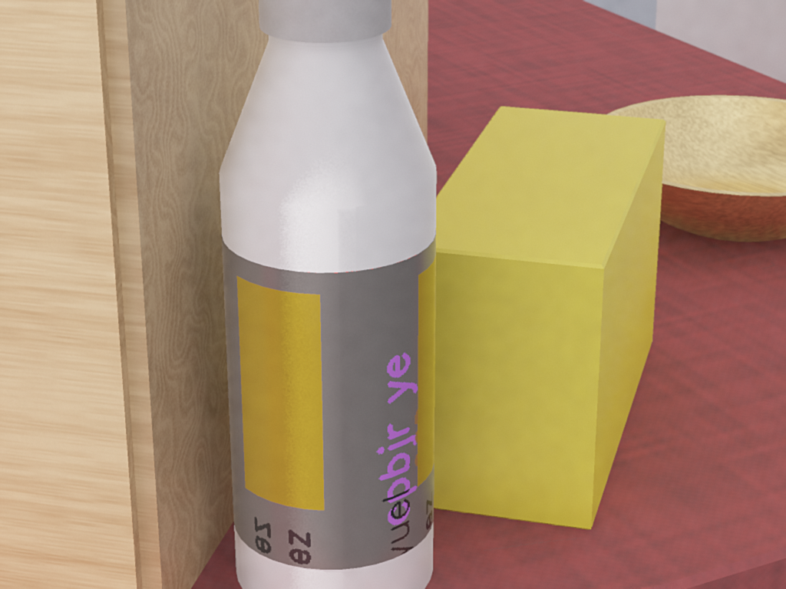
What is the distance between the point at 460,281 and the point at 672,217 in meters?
0.21

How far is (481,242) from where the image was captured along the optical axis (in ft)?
1.52

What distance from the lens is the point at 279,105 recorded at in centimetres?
39.9

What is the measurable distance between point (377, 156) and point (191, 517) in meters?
0.11

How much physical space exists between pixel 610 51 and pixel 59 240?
0.55 m

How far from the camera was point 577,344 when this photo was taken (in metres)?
0.46

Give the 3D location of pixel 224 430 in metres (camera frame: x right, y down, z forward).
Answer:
(-0.044, 0.036, 0.469)

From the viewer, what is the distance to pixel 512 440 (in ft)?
1.56

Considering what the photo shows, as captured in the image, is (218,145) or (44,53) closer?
(44,53)

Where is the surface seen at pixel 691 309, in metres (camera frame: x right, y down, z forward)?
(0.102, 0.005, 0.613)

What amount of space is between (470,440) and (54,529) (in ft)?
0.38

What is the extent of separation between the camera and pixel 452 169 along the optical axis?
743mm

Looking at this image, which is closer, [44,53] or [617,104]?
[44,53]

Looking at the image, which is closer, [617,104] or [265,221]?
[265,221]

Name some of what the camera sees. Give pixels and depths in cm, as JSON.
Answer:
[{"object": "bottle", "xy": [330, 309], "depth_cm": 40.7}]

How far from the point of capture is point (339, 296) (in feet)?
1.33

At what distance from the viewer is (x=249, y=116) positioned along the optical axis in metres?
0.41

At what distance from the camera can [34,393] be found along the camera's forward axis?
41.5 centimetres
